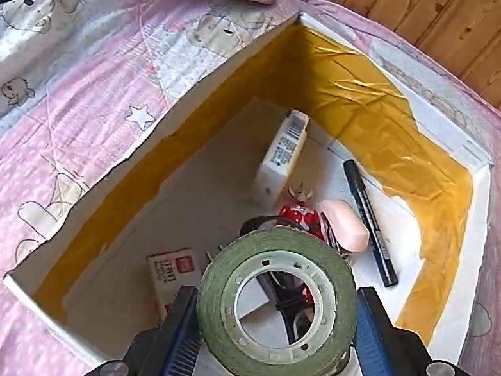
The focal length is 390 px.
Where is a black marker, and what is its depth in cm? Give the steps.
Position in the image: (357, 185)
Edges: (347, 159), (392, 286)
Span in pixels = √((392 − 347)² + (286 − 159)²) = 135 px
Actual span ≈ 13.6 cm
Distance from the camera = focal length × actual span / span in pixels = 390 × 13.6 / 135 = 39.3 cm
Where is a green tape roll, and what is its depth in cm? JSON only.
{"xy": [282, 249], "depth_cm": 12.3}
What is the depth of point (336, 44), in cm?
32.3
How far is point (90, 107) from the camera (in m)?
0.337
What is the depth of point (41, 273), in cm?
17.3
